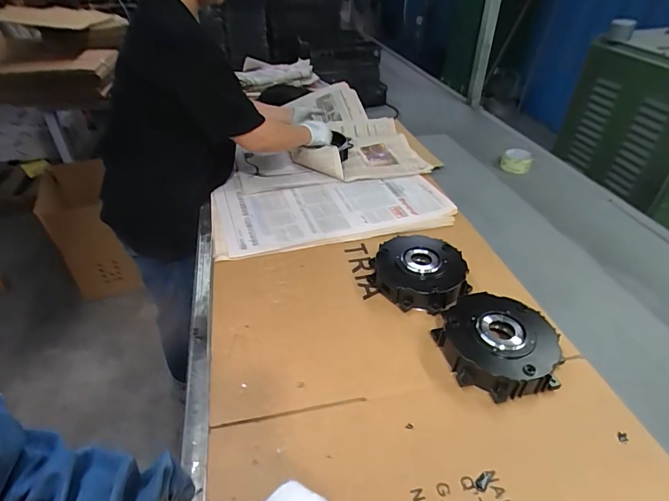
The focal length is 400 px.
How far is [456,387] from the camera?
589 millimetres

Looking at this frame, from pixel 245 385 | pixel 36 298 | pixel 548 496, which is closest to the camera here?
pixel 548 496

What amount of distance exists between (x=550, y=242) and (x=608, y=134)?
509 mm

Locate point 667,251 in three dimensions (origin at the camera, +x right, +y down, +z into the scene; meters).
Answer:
(0.750, 0.003, 0.889)

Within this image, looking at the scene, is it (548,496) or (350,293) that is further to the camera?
(350,293)

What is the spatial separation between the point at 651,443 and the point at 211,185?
3.295 feet

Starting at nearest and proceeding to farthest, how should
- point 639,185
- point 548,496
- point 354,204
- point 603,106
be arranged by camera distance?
point 548,496 → point 354,204 → point 639,185 → point 603,106

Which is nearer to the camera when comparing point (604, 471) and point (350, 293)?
point (604, 471)

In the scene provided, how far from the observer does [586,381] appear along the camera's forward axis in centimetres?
60.0

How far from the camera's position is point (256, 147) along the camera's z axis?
91.2 cm

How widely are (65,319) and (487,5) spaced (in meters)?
2.002

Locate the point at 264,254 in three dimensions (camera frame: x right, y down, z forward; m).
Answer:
(-0.144, 0.009, 0.815)

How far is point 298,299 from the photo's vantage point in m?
0.725

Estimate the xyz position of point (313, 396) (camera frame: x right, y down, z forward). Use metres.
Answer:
(-0.030, 0.214, 0.578)

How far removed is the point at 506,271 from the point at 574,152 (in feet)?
3.016

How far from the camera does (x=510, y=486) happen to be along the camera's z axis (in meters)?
0.485

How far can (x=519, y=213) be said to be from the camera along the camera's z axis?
3.447ft

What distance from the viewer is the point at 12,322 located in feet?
5.002

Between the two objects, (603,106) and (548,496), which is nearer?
(548,496)

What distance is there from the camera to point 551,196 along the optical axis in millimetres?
1067

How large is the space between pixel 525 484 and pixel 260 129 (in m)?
0.787

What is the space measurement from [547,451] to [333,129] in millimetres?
984

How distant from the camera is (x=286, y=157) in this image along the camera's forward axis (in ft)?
3.625
